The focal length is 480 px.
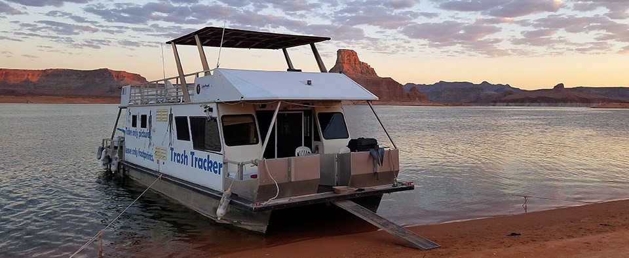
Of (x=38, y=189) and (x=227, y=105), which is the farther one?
(x=38, y=189)

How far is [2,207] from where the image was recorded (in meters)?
13.2

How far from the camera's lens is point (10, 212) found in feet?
41.8

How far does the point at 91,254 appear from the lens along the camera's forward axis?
950 cm

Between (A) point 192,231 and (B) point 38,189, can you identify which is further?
(B) point 38,189

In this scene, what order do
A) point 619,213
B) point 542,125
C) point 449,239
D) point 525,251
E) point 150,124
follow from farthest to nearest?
point 542,125
point 150,124
point 619,213
point 449,239
point 525,251

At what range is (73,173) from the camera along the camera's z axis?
1934cm

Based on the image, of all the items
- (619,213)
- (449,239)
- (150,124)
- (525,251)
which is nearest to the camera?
(525,251)

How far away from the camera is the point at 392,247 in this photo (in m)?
8.54

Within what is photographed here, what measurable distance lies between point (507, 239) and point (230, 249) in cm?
535

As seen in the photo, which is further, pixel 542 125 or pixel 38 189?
pixel 542 125

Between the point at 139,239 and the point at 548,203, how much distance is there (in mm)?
11229

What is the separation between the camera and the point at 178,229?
35.9ft

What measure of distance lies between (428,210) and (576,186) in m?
7.30

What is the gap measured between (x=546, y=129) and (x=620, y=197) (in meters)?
40.2

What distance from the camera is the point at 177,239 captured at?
10.3m

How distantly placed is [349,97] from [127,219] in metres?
6.75

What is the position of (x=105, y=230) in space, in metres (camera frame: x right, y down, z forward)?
(-4.90, 2.39, 11.21)

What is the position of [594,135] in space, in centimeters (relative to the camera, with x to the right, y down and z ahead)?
(2491, 55, 4247)

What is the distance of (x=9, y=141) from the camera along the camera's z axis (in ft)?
105

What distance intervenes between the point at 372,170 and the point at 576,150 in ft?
78.7

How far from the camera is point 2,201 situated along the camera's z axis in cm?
1394

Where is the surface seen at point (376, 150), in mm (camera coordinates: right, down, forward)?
(1285, 455, 9906)
